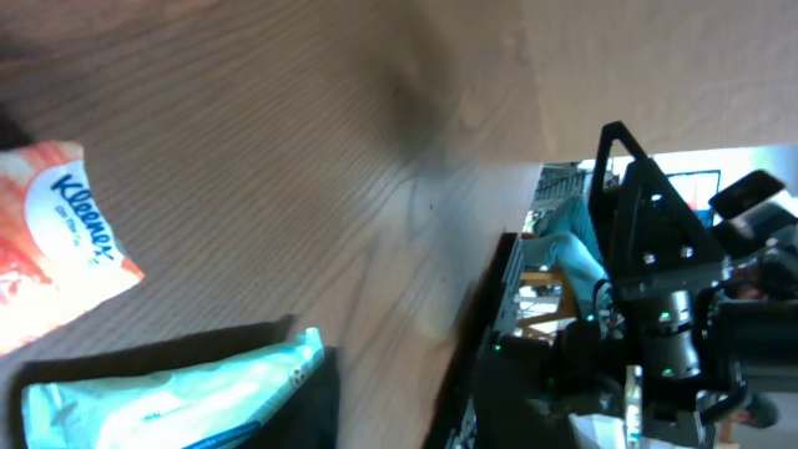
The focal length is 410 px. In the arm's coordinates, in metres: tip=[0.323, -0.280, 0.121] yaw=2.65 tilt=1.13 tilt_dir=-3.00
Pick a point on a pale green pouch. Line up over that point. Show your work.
Pale green pouch: at (195, 407)
Spot straight below the gripper: (122, 324)
Error right in the picture ≈ 0.019 m
Error up in the picture ≈ -0.033 m
Picture right, in the arm's axes = (cos(yaw), sin(yaw)) = (cos(2.65), sin(2.65)) = (-0.882, 0.472)
Picture up, in the arm's axes = (-sin(yaw), cos(yaw)) = (-0.472, -0.882)
Move = error right * picture right + error up * picture up = 0.019 * (-0.882, 0.472) + (-0.033) * (-0.472, -0.882) = (-0.001, 0.038) m
Goal = tip + move = (0.323, -0.280) + (-0.001, 0.038) = (0.322, -0.242) m
Length of the move = sqrt((-0.001)^2 + 0.038^2) = 0.038 m
Lined up before moving (within 0.02 m)? 0.038 >= 0.02, so no
